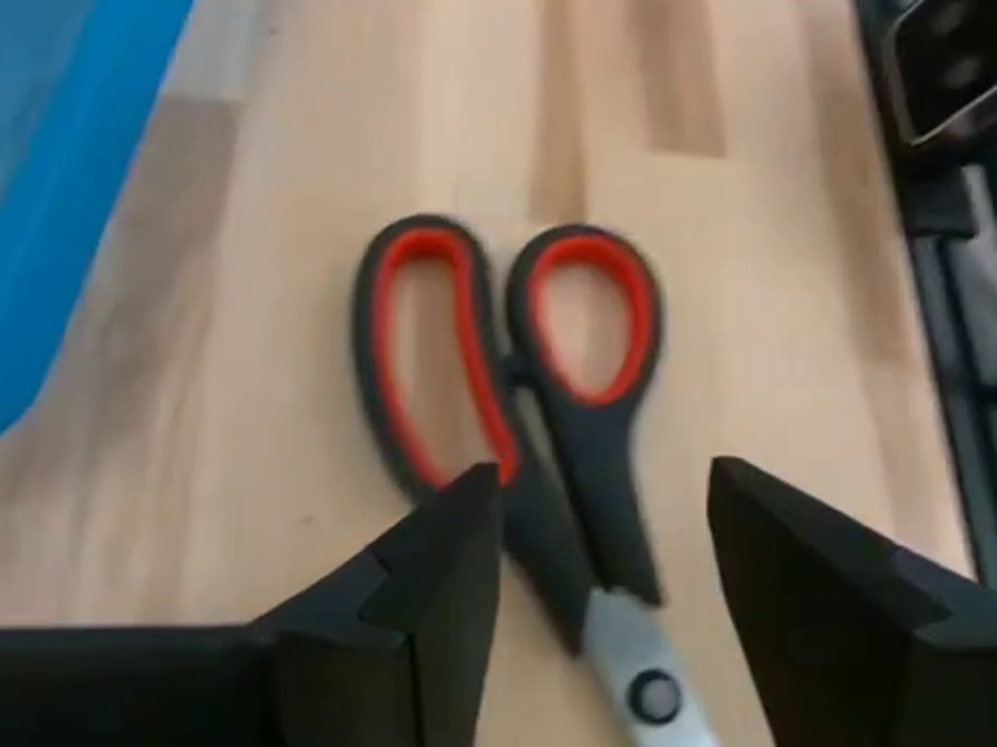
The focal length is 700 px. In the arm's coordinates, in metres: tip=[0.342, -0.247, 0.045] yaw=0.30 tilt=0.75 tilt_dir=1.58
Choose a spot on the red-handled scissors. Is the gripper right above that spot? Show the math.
Red-handled scissors: pixel (580, 553)
Going straight down, the gripper lands at: (537, 530)
Offset right in the image ≈ 0.010 m
Offset up in the image ≈ -0.004 m
Image right, in the arm's axes = (cos(yaw), sin(yaw)) = (cos(0.30), sin(0.30)) = (0.955, 0.296)
Image up, in the arm's axes = (-sin(yaw), cos(yaw)) = (-0.296, 0.955)
Move = offset right * image right + offset up * image up = 0.010 * (0.955, 0.296) + (-0.004) * (-0.296, 0.955) = (0.011, -0.001) m
New position = tip + move = (0.342, -0.247) + (0.011, -0.001) = (0.353, -0.248) m
Length of the move = sqrt(0.011^2 + (-0.001)^2) = 0.011 m
Lined up (within 0.02 m)? 0.011 < 0.02, so yes
